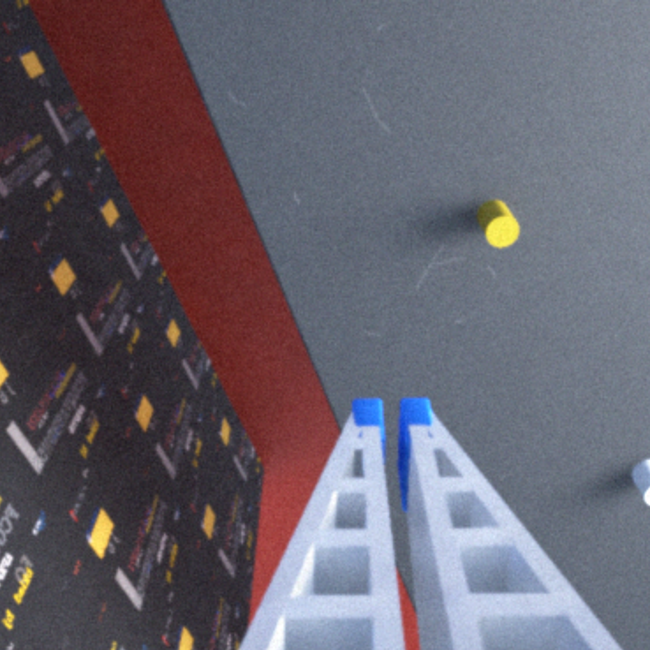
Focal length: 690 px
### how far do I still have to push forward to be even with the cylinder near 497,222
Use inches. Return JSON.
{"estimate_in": 9.4}

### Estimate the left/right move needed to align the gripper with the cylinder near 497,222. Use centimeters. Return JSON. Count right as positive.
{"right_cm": 7.5}

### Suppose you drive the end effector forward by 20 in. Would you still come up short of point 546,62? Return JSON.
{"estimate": false}

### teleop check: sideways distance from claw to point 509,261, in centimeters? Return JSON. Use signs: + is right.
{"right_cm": 9.2}

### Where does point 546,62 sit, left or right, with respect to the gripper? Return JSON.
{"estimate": "right"}

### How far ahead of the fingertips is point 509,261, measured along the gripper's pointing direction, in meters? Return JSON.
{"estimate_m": 0.268}

